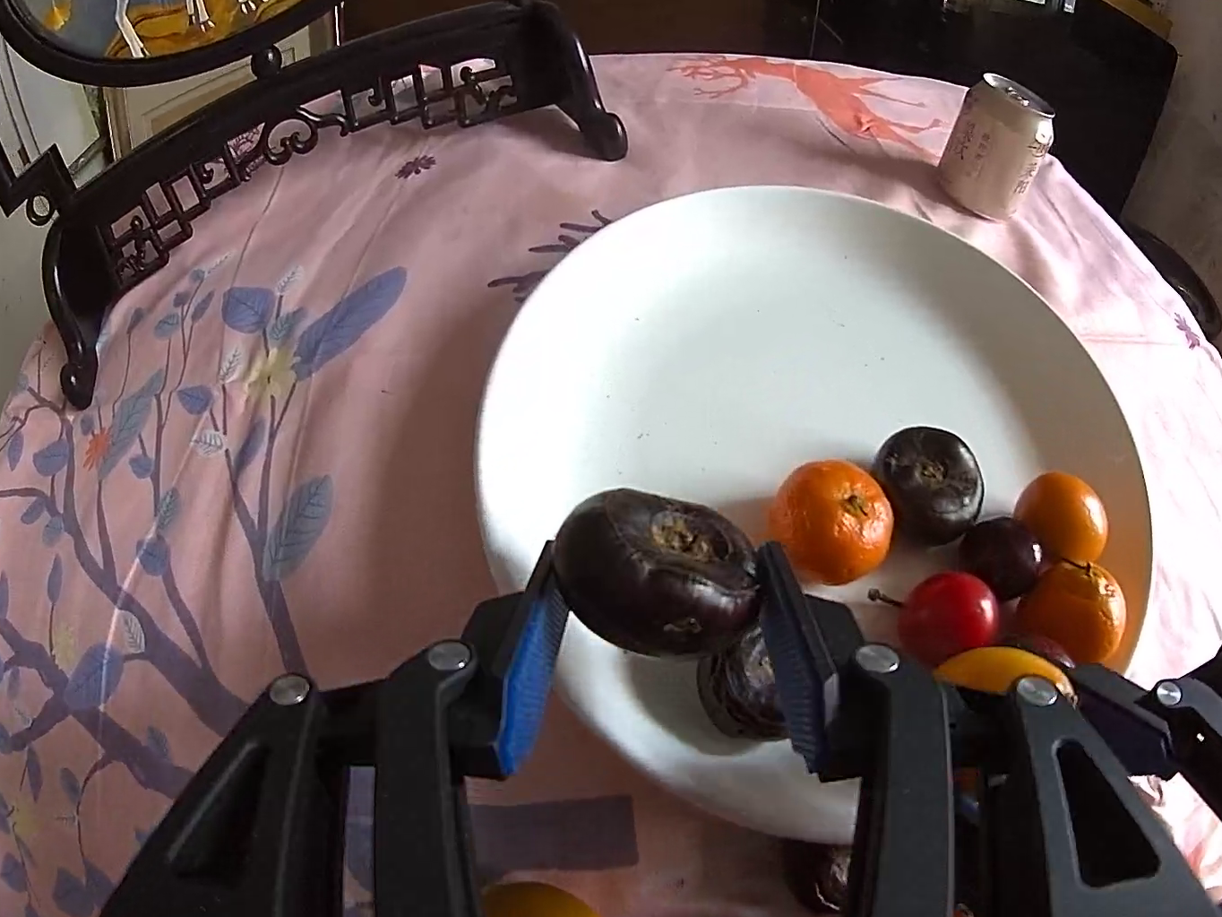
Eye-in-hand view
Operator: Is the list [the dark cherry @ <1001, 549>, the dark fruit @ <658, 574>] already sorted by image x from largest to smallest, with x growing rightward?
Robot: Yes.
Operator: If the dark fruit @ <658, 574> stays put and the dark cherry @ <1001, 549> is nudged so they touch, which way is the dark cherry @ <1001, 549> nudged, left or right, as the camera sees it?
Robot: Left.
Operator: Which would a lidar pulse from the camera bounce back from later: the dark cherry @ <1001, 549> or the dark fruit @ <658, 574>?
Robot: The dark cherry.
